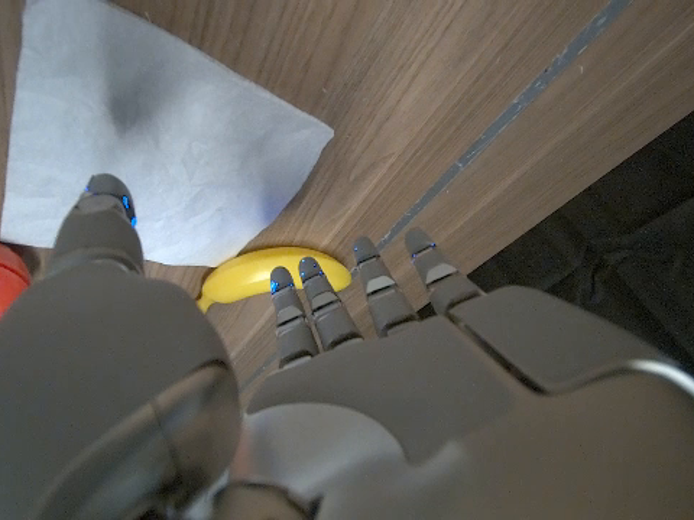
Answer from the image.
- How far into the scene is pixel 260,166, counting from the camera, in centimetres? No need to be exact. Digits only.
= 20
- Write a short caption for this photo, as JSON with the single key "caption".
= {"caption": "A gray robotic hand reaches over a banana beside a white sheet on a wooden surface"}
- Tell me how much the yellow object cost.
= Can't tell from the photo.
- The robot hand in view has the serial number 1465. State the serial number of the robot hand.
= 1465
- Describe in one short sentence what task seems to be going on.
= The robot hand seems to be reaching to pick up the banana.
